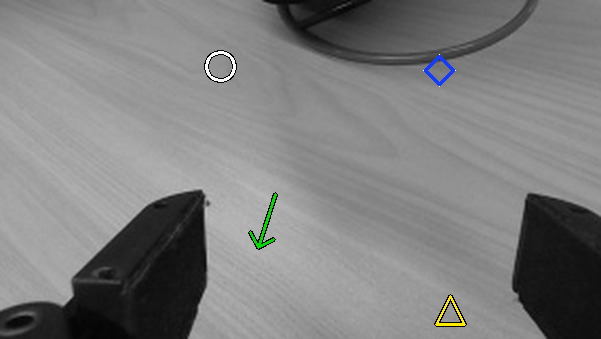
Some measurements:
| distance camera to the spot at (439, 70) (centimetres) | 23.4 |
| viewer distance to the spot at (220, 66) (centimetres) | 26.6 |
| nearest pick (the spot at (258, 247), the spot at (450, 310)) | spot at (450, 310) |
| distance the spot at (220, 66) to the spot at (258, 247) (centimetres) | 12.5 |
